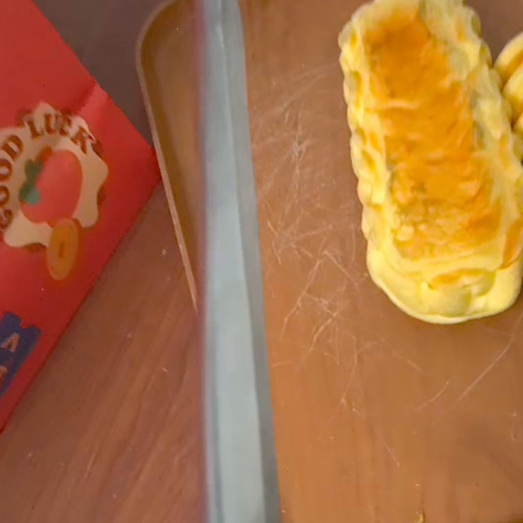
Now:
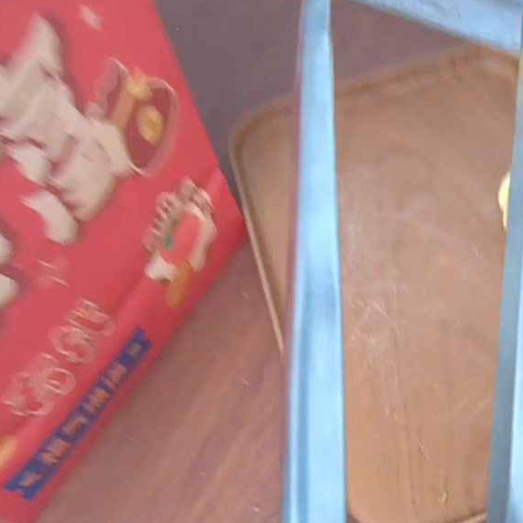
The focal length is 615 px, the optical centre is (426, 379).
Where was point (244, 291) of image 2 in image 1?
[162, 246]
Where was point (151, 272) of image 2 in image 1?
[13, 239]
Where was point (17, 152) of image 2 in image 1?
out of view
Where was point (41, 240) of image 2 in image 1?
out of view
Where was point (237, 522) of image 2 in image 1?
out of view
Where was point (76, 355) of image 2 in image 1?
out of view
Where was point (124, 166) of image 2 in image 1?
out of view
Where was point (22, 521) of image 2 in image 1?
out of view
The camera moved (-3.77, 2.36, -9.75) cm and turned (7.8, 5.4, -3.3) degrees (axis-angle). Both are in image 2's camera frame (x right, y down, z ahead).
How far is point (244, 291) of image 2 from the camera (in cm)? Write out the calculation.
In image 1: (162, 246)
Lens distortion: small, but non-square pixels can throw off triangulation
Estimated depth: about 38.2 cm
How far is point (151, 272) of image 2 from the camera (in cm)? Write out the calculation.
In image 1: (13, 239)
Lens distortion: small, but non-square pixels can throw off triangulation
Estimated depth: about 33.2 cm
